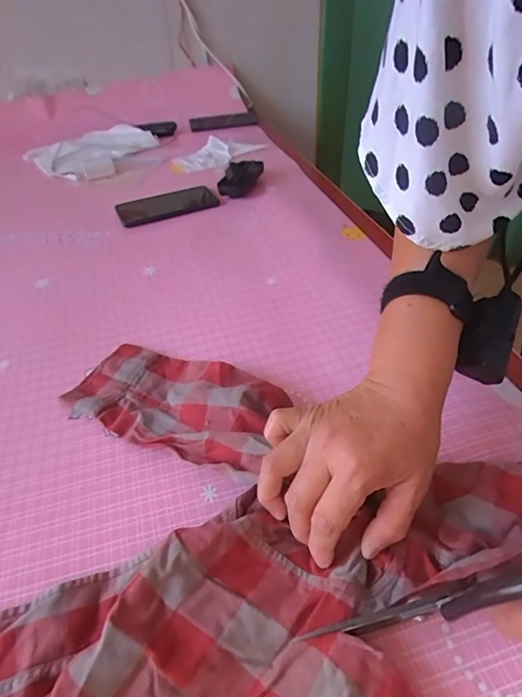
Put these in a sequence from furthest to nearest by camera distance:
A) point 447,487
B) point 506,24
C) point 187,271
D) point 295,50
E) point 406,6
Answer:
point 295,50 → point 187,271 → point 447,487 → point 406,6 → point 506,24

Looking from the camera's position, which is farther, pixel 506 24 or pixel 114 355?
pixel 114 355

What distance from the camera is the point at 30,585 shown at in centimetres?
31.6

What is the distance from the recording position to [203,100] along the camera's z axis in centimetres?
128.3

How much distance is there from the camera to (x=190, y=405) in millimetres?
409

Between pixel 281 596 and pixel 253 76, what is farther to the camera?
pixel 253 76

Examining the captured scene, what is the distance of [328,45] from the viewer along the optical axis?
1.358 metres

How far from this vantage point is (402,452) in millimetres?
290

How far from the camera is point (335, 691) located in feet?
0.832

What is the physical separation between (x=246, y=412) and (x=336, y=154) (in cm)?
131.7

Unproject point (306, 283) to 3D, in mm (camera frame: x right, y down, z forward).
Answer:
(58, -83, 588)

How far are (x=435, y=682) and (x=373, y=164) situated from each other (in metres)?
0.340

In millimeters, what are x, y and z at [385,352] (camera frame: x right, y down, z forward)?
(91, 3, 335)

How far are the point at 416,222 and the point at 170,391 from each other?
26.9 cm

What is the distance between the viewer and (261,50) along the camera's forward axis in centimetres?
130.4

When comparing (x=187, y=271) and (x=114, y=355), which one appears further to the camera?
(x=187, y=271)

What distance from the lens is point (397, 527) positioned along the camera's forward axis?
0.291 metres

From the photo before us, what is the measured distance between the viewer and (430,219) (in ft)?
1.040

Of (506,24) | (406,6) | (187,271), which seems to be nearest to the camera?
(506,24)

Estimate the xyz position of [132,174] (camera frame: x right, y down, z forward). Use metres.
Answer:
(-0.266, -0.359, 0.947)

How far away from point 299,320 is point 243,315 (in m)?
0.067

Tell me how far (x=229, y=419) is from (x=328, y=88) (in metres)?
1.354

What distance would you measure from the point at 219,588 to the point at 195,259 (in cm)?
47.1
